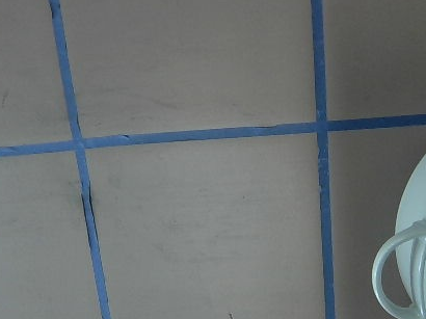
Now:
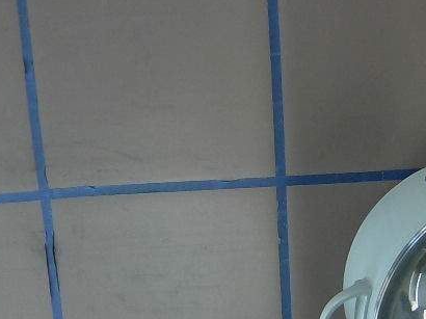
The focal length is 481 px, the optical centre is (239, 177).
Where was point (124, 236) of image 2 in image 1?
[160, 185]
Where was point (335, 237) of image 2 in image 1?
[380, 184]
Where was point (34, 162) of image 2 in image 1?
[67, 111]
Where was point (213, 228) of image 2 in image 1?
[251, 176]
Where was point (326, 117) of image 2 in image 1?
[372, 55]
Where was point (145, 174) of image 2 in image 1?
[180, 121]
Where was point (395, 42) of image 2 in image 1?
out of view
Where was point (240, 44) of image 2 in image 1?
out of view
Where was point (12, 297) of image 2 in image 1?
[52, 248]
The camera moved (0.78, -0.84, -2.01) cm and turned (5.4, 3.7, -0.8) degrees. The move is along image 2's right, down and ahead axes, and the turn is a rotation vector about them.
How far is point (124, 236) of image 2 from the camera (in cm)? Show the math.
In image 1: (160, 185)
Lens distortion: small
With the camera's turn undone = (160, 185) rotated by (-5.4, -3.7, 0.8) degrees = (127, 230)
Disparity in y = 230 - 236 = -6 px, too small to triangulate
Estimated depth ≈ 49.1 cm
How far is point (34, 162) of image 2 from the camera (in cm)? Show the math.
In image 1: (67, 111)
Lens distortion: small
With the camera's turn undone = (67, 111) rotated by (-5.4, -3.7, 0.8) degrees = (33, 153)
Disparity in y = 153 - 162 = -9 px, too small to triangulate
Estimated depth ≈ 48.6 cm
